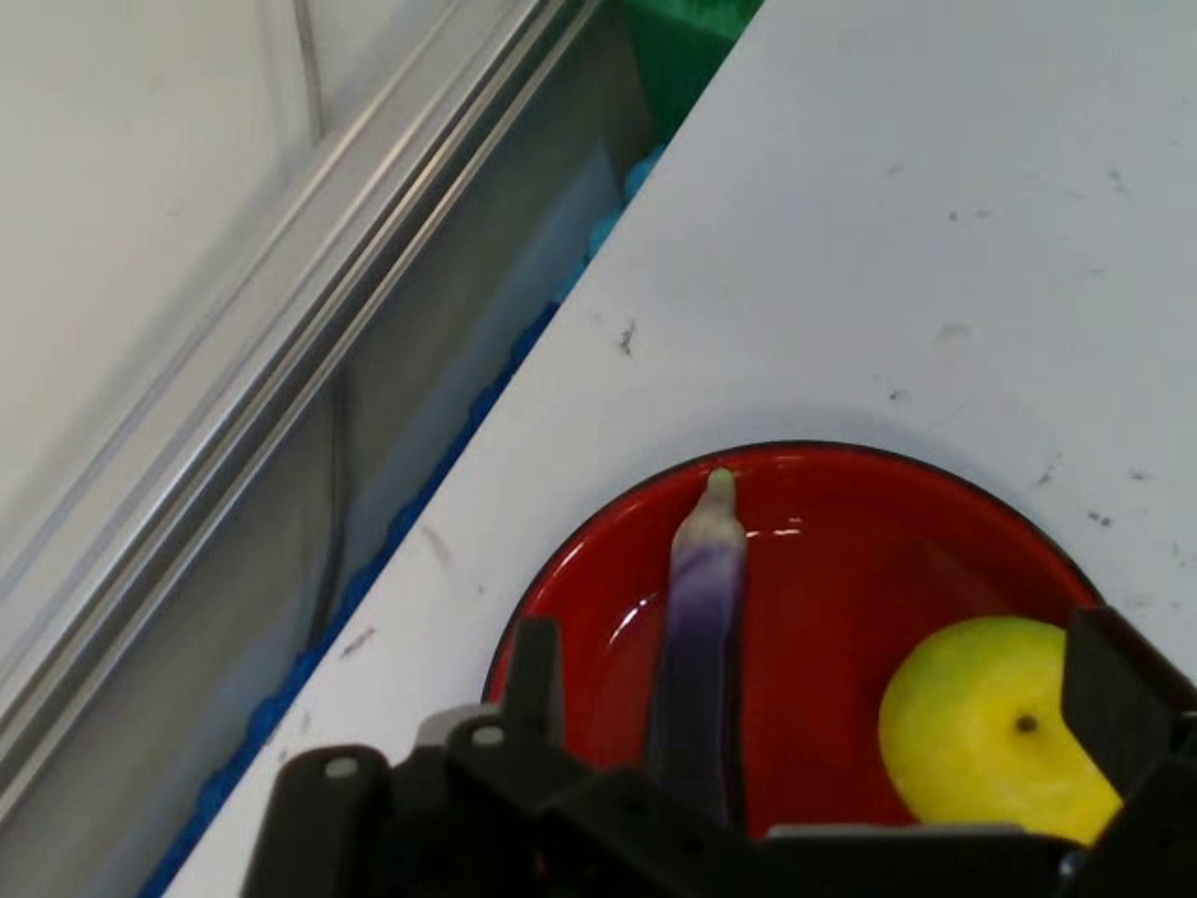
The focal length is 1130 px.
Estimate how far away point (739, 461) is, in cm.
45.7
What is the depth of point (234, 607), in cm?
78.6
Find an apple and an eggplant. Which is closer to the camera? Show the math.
Apple: pixel (973, 732), depth ~ 36.8 cm
Eggplant: pixel (702, 627), depth ~ 43.6 cm
Comparison: 36.8 < 43.6
Closer to the camera: apple
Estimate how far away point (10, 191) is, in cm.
51.5
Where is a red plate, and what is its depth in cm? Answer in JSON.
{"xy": [823, 526], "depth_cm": 46.5}
